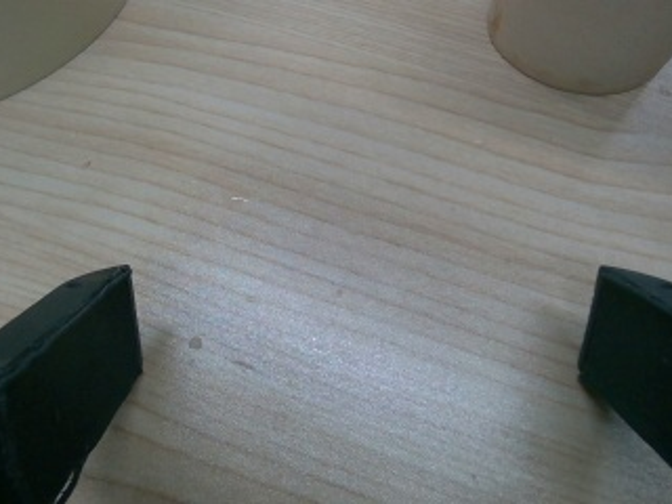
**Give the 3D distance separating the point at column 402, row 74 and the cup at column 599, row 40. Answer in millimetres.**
51

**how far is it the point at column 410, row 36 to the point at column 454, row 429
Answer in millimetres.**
116

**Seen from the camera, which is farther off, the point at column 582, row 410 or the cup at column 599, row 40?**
cup at column 599, row 40

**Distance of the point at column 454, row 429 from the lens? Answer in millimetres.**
95

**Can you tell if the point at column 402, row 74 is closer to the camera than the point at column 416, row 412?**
no

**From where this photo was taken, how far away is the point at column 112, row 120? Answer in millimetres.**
127

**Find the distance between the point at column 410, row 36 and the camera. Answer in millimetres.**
145

